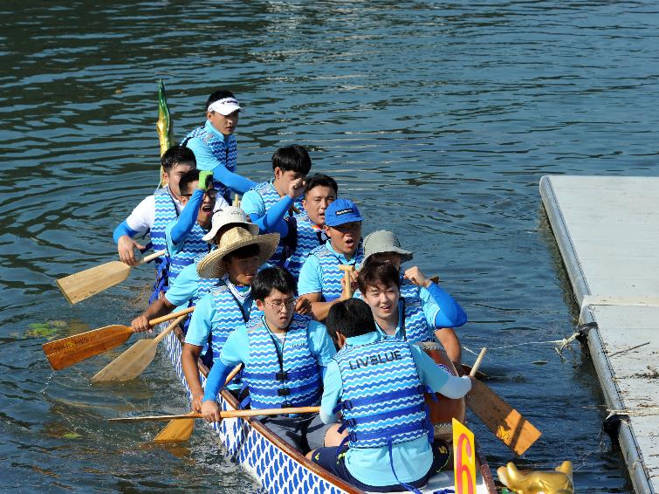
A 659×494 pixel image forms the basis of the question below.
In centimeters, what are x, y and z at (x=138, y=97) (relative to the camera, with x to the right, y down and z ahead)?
(-346, -271, 3967)

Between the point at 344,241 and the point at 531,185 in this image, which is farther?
the point at 531,185

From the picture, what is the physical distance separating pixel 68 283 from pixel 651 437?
7.80 metres

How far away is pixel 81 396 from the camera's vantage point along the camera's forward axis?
20393 millimetres

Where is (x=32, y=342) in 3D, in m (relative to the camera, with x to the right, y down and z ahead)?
(-3.05, 0.98, 22.51)

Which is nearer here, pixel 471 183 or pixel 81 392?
pixel 81 392

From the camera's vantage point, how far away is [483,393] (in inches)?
612

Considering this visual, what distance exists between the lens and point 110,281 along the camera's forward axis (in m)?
22.4

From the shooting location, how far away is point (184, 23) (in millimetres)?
51543

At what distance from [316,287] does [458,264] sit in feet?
28.3

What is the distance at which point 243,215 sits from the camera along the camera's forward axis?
17371 millimetres

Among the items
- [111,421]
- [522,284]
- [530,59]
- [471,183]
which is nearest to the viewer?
[111,421]

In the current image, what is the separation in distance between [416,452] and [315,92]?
27618 millimetres

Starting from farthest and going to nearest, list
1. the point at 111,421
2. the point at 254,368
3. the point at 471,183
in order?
the point at 471,183, the point at 111,421, the point at 254,368

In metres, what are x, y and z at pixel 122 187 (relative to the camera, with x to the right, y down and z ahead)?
(-3.03, -0.88, 32.04)

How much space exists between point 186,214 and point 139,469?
2753mm

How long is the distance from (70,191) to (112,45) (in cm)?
1561

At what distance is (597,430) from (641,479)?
9.88 ft

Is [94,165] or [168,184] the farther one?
[94,165]

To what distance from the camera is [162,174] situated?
22.2 meters

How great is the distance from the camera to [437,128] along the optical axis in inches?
1439

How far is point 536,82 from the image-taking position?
137ft

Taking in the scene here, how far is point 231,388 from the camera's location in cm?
1698
